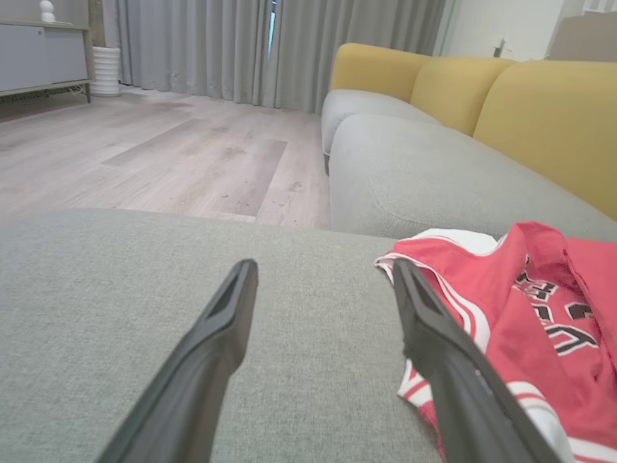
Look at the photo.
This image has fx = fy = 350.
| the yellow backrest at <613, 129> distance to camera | 0.79 metres |
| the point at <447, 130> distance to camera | 1.36 metres |
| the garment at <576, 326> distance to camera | 0.25 metres |
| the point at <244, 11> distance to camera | 3.17 metres |
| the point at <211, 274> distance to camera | 0.29 metres |
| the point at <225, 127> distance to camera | 2.41 metres |
